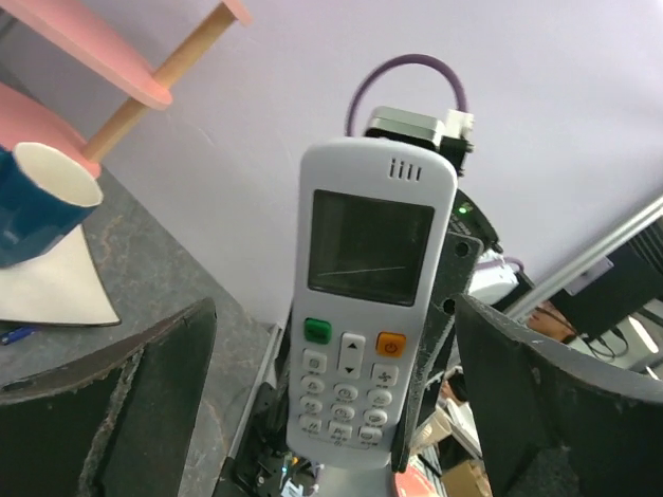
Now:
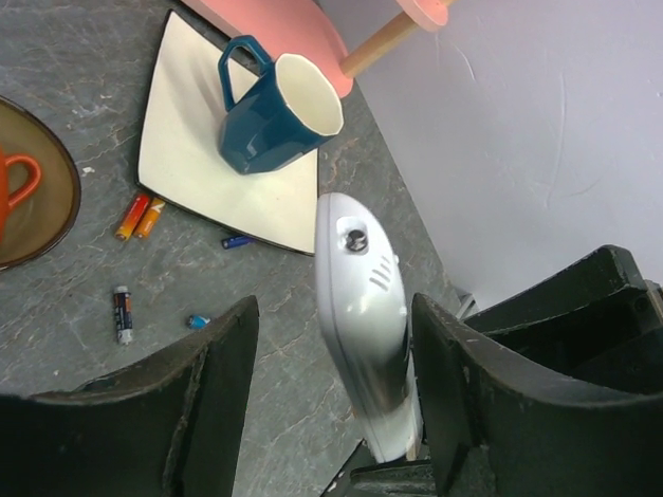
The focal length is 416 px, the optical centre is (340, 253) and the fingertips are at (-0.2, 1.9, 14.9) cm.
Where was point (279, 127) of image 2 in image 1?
[33, 211]
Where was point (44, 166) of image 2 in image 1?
out of view
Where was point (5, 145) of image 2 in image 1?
out of view
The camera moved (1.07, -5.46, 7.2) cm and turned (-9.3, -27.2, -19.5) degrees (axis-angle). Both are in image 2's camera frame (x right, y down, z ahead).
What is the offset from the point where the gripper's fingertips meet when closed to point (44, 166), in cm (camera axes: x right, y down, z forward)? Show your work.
Same point in image 1: out of view, so can't triangulate
Depth ~ 26.2 cm
Right of the camera ~ -18.9 cm
Down from the camera ~ -5.6 cm
Offset = (right, down, depth) - fingertips = (-18.9, -5.6, 26.2) - (-0.2, 1.9, 14.9) = (-18.7, -7.5, 11.3) cm
Between the fingers? no
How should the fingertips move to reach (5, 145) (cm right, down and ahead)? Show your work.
Same point in image 1: out of view, so can't triangulate
Depth ~ 25.2 cm
Right of the camera ~ -20.6 cm
Down from the camera ~ -6.7 cm
Offset = (right, down, depth) - fingertips = (-20.6, -6.7, 25.2) - (-0.2, 1.9, 14.9) = (-20.4, -8.6, 10.3) cm
Between the fingers? no
